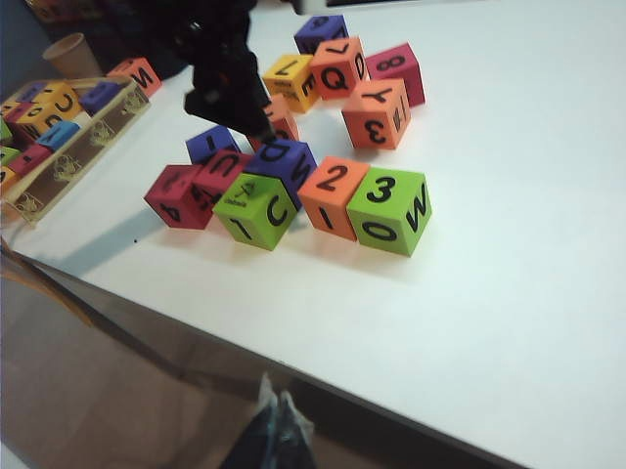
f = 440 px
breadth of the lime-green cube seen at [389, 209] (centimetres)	7.2
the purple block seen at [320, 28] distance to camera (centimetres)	58.2
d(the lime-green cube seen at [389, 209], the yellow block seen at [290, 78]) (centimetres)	26.1
